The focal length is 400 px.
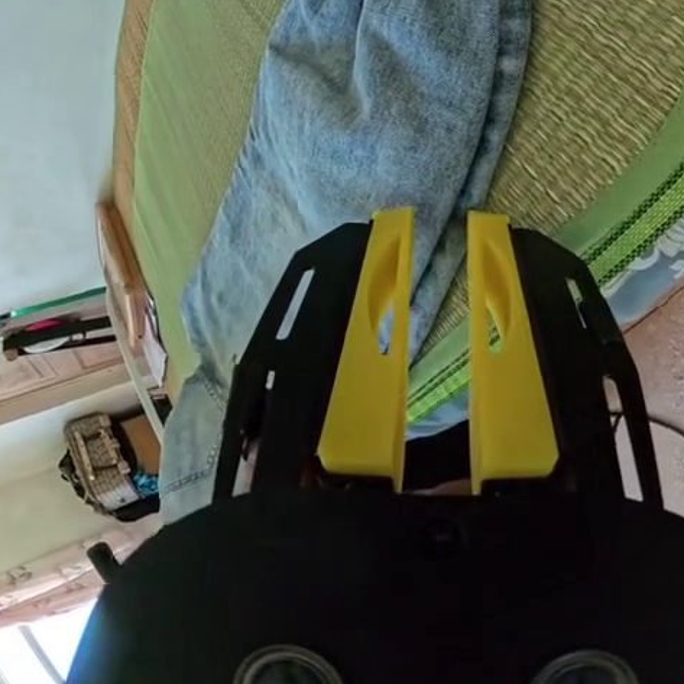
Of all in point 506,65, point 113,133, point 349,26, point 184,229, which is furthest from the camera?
point 113,133

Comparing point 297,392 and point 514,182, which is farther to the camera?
point 514,182

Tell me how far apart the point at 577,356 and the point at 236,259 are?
351 millimetres

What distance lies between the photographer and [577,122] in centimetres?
10.7

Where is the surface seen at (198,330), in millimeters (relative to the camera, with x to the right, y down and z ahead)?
(-195, -9, 554)

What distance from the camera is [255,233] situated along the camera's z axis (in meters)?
0.329

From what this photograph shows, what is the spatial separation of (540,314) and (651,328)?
0.662m

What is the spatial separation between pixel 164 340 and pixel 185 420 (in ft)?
1.238

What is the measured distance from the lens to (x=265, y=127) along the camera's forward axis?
259mm

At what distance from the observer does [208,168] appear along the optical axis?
0.406m

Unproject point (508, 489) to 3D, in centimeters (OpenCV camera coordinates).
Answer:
(2.6, 2.6, 6.3)

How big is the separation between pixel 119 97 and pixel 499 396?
0.959 m

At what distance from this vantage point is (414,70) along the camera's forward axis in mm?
134

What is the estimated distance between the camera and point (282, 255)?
0.301 m

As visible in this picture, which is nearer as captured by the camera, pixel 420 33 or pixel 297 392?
pixel 297 392

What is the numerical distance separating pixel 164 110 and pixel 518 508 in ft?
2.001

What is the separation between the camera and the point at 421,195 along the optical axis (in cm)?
16.2

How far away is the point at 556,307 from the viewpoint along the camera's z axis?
0.078 m

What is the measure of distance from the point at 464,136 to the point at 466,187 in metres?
0.022

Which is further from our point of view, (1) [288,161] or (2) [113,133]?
(2) [113,133]

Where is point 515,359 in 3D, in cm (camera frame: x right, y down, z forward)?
(3.2, 0.4, 7.4)

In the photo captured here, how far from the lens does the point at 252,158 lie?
0.296 m

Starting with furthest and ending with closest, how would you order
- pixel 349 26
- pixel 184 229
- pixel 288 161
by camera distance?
pixel 184 229 > pixel 288 161 > pixel 349 26
